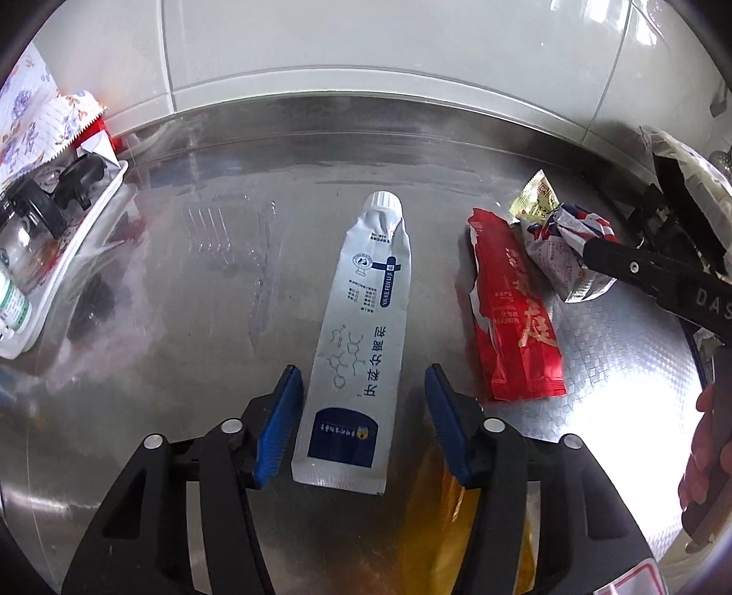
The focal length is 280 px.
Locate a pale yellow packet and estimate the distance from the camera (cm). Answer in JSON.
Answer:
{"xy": [538, 198], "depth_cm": 21.4}

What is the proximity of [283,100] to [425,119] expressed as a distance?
6.46 inches

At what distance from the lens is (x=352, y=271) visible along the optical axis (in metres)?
0.148

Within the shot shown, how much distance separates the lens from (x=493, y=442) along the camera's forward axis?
0.066m

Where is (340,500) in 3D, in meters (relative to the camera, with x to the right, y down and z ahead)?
(-0.010, 0.085, 0.097)

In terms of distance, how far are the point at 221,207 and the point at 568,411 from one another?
0.922 ft

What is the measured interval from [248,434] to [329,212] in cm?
16.3

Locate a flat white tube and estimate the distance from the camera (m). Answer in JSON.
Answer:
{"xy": [366, 330], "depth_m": 0.132}

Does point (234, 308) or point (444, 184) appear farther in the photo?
point (444, 184)

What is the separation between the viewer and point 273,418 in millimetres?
79

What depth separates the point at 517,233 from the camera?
0.647ft

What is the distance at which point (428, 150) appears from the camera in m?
0.274

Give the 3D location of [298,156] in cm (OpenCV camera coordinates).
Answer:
(-6.5, -14.0, 24.2)

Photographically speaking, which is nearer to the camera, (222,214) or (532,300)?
(532,300)

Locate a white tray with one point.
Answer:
(68, 256)

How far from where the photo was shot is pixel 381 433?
10.8cm

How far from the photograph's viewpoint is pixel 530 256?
18.0 cm

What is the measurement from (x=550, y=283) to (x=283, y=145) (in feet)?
0.922

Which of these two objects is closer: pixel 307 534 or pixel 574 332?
pixel 307 534

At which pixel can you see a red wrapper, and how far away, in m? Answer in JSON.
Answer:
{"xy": [514, 315], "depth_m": 0.141}

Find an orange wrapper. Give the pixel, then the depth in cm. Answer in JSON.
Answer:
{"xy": [438, 531], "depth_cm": 9.0}

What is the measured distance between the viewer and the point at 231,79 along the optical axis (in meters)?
0.207
